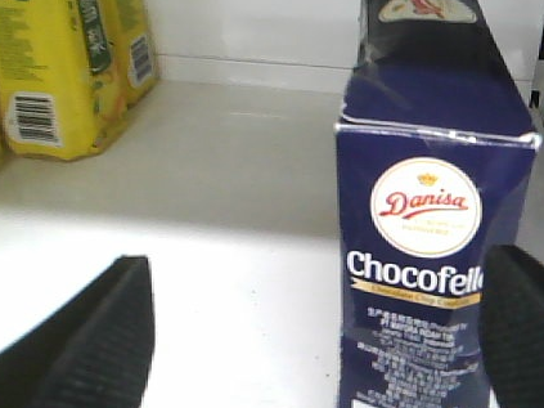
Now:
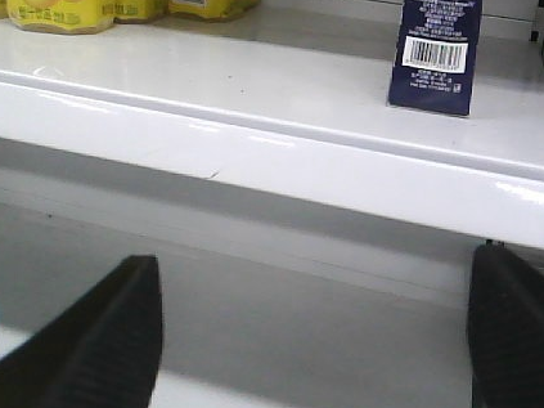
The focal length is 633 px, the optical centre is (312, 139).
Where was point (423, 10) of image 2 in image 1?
[380, 369]
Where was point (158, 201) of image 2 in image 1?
hidden
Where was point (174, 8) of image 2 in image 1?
[19, 149]
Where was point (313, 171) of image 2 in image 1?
out of view
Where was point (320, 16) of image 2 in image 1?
[243, 95]
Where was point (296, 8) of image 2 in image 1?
[210, 80]
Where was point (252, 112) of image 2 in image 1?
out of view
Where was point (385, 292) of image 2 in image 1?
hidden
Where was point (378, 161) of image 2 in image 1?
out of view
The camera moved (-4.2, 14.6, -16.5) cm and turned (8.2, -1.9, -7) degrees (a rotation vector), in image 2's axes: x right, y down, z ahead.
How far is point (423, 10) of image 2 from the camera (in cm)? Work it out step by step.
Same point in image 1: (380, 369)
Lens distortion: small
Without the rotation = (380, 369) rotated by (-8.2, 1.9, 7) degrees = (370, 487)
Disparity in y = 487 - 10 = 477 px
Pixels from centre = 487 - 139 = 348 px
Depth = (focal length × move down - pixels from centre × move ahead) / disparity = (633 × 14.6 - 348 × (-16.5)) / 477 = (9241.8 - (-5742)) / 477 = 14983.8 / 477 = 31.4 cm
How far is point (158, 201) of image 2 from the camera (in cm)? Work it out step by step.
Same point in image 1: hidden, so can't triangulate
Depth by eye ≈ 76.0 cm
